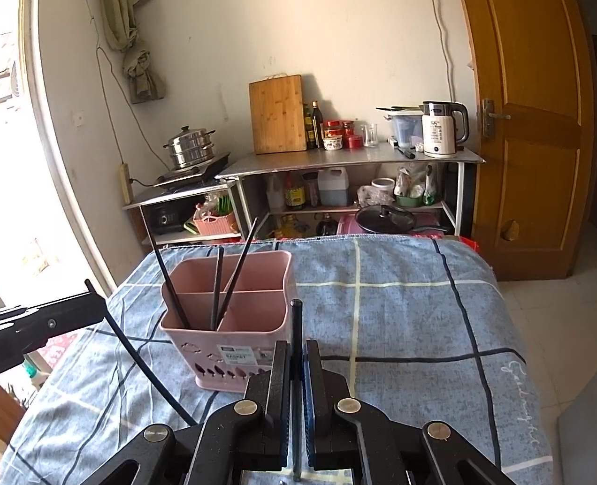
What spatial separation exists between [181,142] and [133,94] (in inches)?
23.30

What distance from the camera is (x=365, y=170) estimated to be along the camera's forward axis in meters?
1.576

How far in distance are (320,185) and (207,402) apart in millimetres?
1376

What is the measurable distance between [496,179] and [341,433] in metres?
1.445

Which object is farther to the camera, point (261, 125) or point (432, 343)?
point (261, 125)

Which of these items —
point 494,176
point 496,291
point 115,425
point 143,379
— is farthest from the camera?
point 494,176

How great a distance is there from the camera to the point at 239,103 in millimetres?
1544

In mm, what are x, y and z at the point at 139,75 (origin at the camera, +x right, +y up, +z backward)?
(-973, 1091, -1394)

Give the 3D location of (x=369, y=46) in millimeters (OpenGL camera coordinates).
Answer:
(374, 1062, -1251)

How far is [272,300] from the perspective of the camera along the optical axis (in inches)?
11.49

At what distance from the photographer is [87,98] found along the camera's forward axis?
43.42 inches

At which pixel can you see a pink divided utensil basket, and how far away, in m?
[232, 319], 0.307 m

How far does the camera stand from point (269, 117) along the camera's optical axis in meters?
1.504

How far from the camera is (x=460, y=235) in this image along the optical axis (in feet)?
4.031

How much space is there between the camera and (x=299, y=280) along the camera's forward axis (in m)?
0.499

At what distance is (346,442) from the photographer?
6.2 centimetres

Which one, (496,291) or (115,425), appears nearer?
(115,425)

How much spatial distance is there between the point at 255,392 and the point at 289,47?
5.552 ft
